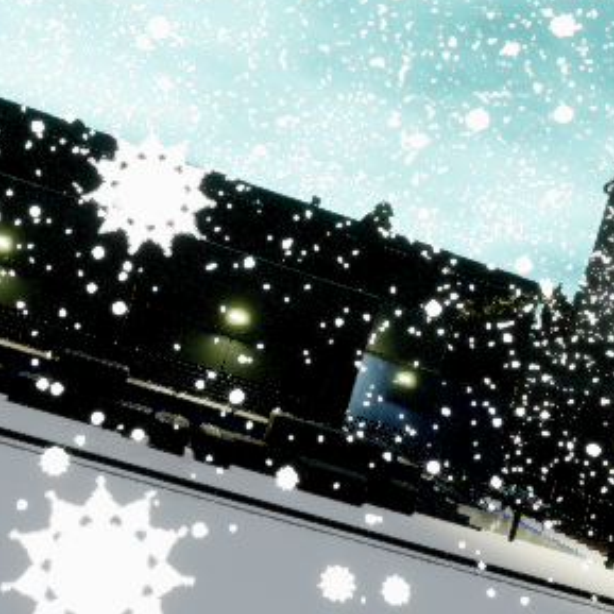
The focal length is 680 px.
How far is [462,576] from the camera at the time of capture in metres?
16.1

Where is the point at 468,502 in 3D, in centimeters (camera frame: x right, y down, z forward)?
(677, 834, 2933)

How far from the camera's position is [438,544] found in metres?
17.7

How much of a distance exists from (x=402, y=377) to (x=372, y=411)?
2125 mm

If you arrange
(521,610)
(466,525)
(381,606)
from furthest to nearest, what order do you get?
(466,525)
(521,610)
(381,606)

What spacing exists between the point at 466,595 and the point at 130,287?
13.5 meters

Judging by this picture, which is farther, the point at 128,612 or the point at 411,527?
the point at 411,527

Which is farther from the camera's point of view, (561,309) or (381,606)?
(561,309)

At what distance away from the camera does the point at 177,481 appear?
15773 millimetres

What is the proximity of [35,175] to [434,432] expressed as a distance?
2177 centimetres

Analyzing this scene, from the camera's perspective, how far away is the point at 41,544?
1.94 feet

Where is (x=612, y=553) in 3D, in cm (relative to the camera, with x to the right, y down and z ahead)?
(1002, 816, 2307)

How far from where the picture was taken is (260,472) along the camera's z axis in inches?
788

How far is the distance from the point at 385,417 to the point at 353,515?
14.5 meters

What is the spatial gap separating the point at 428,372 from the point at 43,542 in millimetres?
32958

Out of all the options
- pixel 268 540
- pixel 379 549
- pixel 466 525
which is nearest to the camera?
pixel 268 540

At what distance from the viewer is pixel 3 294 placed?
21.3 metres

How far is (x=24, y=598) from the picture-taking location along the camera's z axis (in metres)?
7.61

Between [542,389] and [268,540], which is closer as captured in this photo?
[268,540]

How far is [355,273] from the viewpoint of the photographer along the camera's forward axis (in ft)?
106

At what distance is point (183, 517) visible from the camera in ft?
44.0

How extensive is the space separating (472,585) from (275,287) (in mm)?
11280

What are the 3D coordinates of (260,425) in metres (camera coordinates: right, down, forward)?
(-1.51, 3.73, 21.08)
